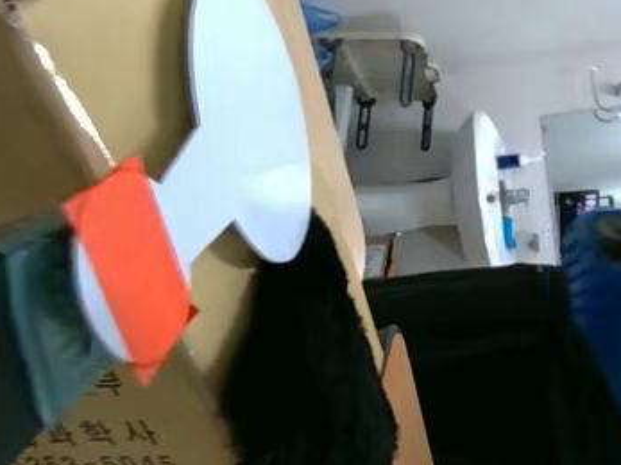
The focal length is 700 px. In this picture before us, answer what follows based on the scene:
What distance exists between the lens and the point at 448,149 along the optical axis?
2.50 metres

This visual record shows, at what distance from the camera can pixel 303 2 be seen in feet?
6.64

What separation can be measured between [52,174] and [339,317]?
3.80 inches

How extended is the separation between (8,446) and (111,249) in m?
0.03

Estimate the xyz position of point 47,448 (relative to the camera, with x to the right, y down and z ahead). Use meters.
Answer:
(-0.060, 0.050, 0.174)

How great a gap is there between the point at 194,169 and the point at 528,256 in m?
2.43

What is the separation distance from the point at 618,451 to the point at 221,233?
99.1cm

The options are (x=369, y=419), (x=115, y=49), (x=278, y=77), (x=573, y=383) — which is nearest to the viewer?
(x=115, y=49)

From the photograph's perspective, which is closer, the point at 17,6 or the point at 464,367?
the point at 17,6

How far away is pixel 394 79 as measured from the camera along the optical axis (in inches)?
94.71

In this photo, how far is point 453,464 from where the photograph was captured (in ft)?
3.52

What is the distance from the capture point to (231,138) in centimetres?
15.3

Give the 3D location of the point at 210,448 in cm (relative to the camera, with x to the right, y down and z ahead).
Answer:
(-2.1, 4.6, 15.6)

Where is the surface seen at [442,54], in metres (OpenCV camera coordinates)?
(0.459, -0.619, 2.378)

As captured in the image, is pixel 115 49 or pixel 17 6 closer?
pixel 17 6

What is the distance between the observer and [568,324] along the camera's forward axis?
100.4 cm

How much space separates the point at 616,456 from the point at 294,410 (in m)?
0.96

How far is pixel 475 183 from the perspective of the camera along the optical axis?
213.1 cm

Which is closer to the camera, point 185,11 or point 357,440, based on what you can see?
point 185,11

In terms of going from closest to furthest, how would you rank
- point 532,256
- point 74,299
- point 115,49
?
point 74,299, point 115,49, point 532,256

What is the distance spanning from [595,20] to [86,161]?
228.2 cm

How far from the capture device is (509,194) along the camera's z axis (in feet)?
8.05

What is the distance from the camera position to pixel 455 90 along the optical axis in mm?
2528
